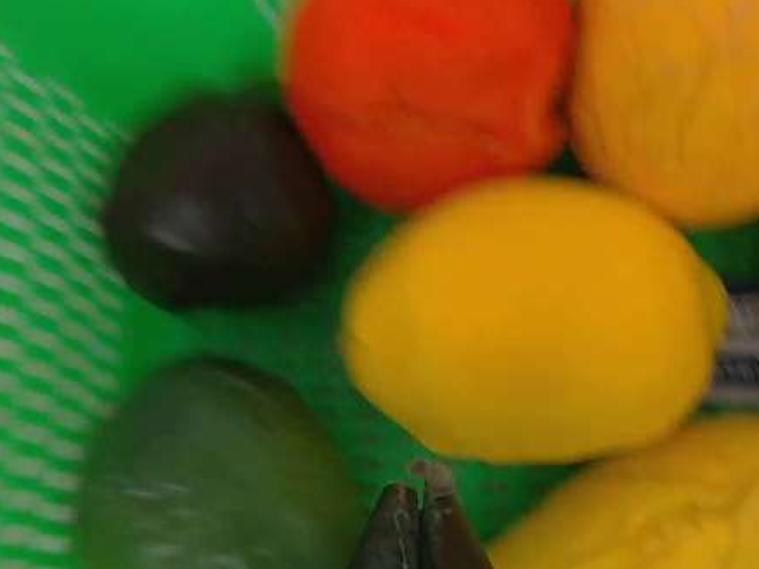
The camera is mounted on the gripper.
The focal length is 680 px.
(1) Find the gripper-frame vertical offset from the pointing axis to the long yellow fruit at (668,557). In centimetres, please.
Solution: down 4.0cm
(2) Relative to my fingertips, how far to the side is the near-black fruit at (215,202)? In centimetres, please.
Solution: left 4.6cm
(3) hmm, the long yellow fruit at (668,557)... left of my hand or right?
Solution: right
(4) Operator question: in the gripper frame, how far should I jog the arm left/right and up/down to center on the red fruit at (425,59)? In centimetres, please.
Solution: right 0.2cm; up 4.9cm
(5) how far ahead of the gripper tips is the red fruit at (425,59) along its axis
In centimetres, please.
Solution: approximately 8.3cm
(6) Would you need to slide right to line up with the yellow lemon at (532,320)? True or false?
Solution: true
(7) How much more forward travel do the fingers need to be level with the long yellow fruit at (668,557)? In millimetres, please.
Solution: approximately 29mm
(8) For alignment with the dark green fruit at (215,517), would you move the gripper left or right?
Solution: left
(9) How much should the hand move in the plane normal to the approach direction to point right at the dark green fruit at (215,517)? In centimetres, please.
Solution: left 4.0cm; down 3.0cm
